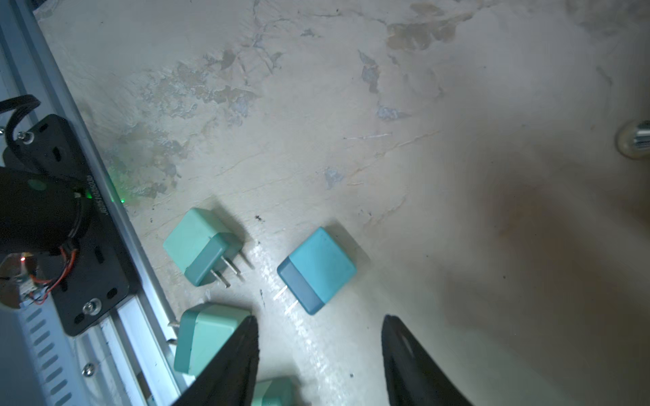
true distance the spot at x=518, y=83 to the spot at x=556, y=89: 3cm
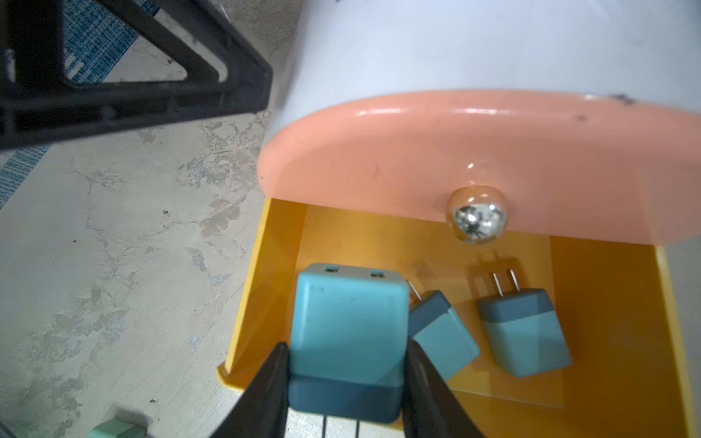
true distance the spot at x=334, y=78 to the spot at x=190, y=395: 36cm
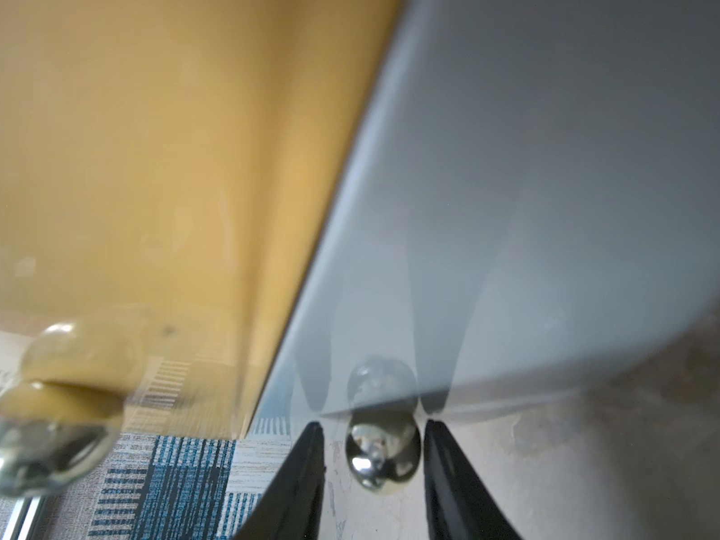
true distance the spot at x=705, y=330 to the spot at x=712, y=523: 4cm
